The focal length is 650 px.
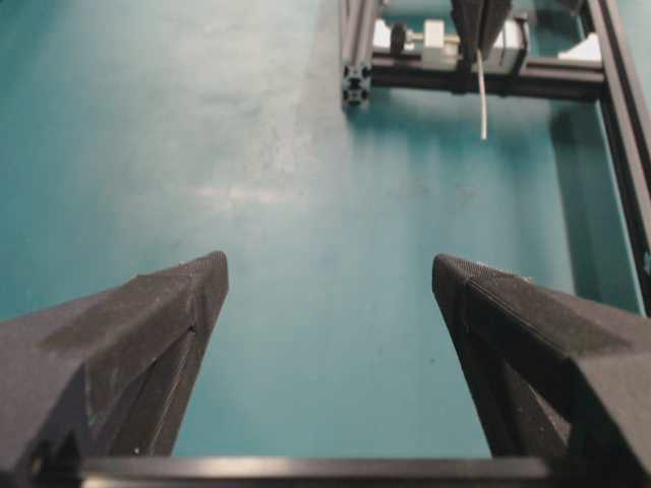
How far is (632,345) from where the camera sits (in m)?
0.09

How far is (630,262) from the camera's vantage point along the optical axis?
356 millimetres

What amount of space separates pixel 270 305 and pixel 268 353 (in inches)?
1.12

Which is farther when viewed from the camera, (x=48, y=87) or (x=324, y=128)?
(x=48, y=87)

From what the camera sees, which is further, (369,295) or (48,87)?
(48,87)

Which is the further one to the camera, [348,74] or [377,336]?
[348,74]

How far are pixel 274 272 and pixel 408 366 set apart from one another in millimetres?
90

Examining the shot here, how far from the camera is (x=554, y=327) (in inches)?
4.01

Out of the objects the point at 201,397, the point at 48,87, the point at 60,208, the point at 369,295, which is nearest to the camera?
the point at 201,397

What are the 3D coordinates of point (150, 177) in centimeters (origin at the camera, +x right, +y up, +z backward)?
(-10.3, 3.9, -40.4)

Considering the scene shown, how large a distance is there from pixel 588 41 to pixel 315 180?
21.1cm

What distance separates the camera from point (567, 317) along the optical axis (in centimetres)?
10.5

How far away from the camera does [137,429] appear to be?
0.12 meters

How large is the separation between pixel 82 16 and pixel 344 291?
13.25 inches

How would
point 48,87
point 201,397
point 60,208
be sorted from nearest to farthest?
point 201,397
point 60,208
point 48,87

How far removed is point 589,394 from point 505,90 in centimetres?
36.5

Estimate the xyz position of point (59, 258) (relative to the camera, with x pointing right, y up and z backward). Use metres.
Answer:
(-0.145, -0.011, -0.366)

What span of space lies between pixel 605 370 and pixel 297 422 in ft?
0.76

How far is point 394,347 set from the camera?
0.33 m

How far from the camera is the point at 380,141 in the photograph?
0.42m

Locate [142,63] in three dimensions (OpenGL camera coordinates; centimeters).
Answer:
(-12.7, 13.1, -47.9)

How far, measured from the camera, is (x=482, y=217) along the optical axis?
381 millimetres

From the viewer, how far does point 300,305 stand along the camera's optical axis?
344 millimetres
